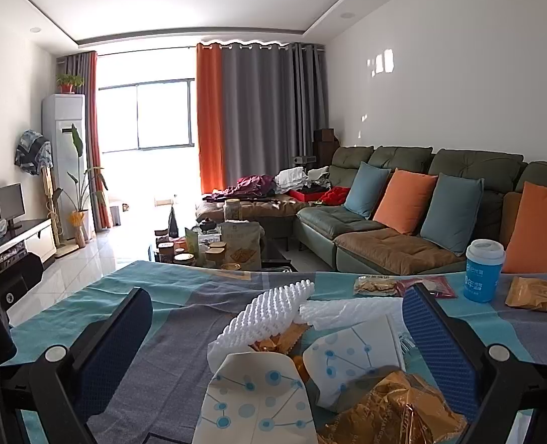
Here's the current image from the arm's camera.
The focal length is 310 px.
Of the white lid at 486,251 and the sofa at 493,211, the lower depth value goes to the white lid.
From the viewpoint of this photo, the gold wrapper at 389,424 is sixteen centimetres away.
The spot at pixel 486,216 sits one hundred twenty-eight centimetres from the camera.
